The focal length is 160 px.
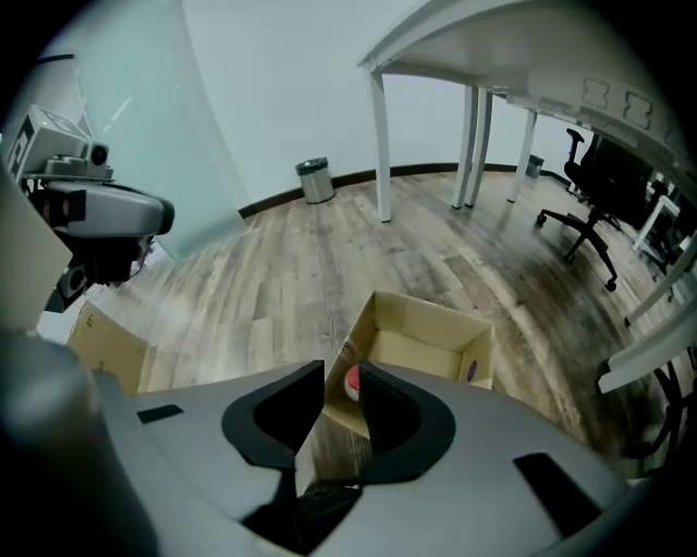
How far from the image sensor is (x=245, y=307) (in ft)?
2.10

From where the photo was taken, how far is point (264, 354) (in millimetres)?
494

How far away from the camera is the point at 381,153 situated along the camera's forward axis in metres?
0.60

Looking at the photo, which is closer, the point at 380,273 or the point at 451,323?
the point at 451,323

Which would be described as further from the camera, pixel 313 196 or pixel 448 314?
pixel 313 196

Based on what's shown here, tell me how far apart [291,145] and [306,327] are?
51.77 inches

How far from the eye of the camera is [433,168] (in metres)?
1.32

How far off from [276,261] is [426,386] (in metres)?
0.84

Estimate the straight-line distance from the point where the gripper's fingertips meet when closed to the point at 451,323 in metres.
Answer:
0.35

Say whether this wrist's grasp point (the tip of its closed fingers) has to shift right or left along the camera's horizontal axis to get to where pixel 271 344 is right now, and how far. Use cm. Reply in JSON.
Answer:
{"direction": "left", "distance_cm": 24.6}

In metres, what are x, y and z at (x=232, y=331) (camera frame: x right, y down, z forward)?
(-0.454, 0.209, 0.569)

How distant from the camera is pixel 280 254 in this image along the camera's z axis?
2.740 ft

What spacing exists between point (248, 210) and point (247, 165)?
0.39 m

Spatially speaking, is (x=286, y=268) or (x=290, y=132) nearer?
(x=286, y=268)

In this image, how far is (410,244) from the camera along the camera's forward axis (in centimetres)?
71.5

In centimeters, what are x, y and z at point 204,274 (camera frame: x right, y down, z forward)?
(-91.8, -2.9, 87.6)

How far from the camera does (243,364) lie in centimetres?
47.5

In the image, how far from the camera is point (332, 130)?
0.99 m

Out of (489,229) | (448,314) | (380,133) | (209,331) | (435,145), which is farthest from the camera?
(435,145)

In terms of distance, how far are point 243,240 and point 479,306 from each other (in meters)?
1.36

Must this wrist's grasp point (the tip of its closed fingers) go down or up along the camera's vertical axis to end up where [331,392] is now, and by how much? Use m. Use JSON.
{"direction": "down", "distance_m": 0.185}

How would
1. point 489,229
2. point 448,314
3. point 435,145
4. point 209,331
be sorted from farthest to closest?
point 435,145 → point 489,229 → point 209,331 → point 448,314

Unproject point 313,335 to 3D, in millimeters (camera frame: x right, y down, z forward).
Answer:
(-107, 183, 513)

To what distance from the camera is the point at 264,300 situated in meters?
0.65

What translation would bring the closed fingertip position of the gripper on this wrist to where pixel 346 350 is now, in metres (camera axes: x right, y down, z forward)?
(0.009, 0.101, 0.231)

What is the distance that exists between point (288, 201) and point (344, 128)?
0.76 meters

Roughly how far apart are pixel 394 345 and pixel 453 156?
187.1 cm
